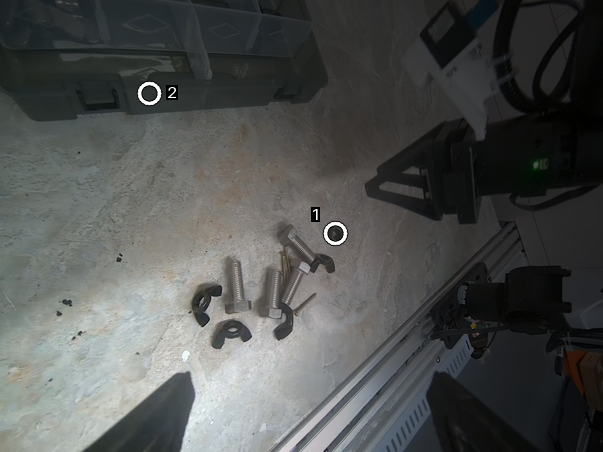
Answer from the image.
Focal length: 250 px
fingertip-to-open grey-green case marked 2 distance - 0.259 m.
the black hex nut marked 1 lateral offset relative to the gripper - Right: 0.037 m.
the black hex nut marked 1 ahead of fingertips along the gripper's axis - 0.259 m.
